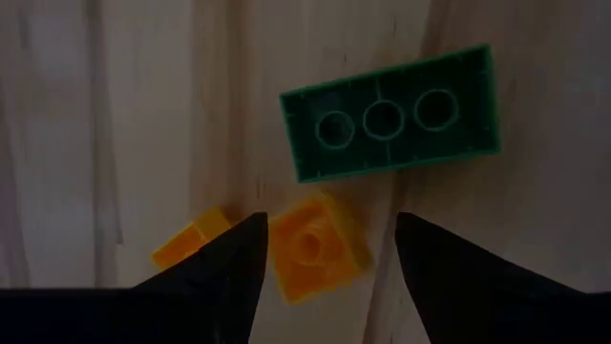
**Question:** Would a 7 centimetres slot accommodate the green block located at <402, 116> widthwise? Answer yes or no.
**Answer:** Yes.

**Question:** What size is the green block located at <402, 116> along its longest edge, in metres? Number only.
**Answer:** 0.064

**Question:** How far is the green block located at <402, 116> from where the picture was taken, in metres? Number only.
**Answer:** 0.097

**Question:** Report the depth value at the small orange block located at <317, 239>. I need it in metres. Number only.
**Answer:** 0.121

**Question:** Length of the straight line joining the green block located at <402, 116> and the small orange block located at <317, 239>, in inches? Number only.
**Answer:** 2.2

